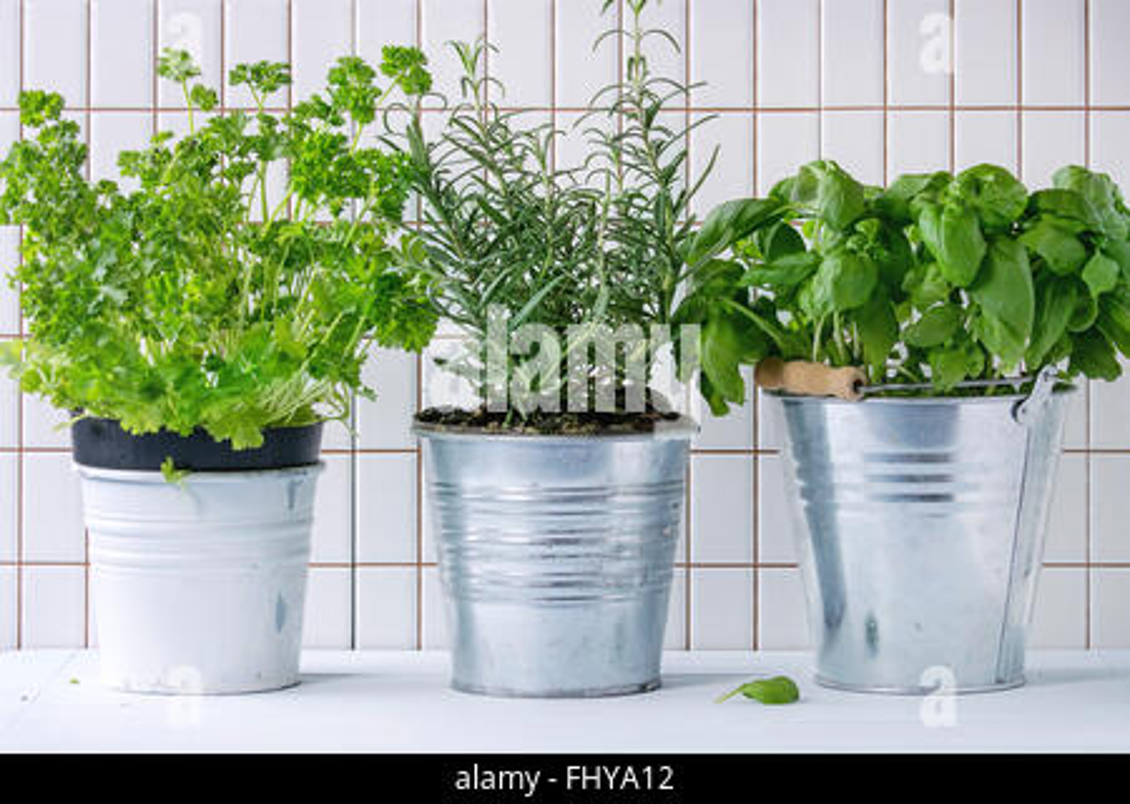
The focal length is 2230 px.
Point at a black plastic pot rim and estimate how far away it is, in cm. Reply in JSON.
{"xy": [189, 448], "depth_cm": 116.2}
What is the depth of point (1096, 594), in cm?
135.9
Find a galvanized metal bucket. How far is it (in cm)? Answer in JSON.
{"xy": [922, 533], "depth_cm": 116.5}
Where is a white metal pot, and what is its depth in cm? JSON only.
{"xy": [199, 576], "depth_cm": 117.1}
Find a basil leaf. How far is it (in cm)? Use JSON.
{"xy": [1005, 300], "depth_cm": 112.5}
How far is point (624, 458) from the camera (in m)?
1.165
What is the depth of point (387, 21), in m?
1.361
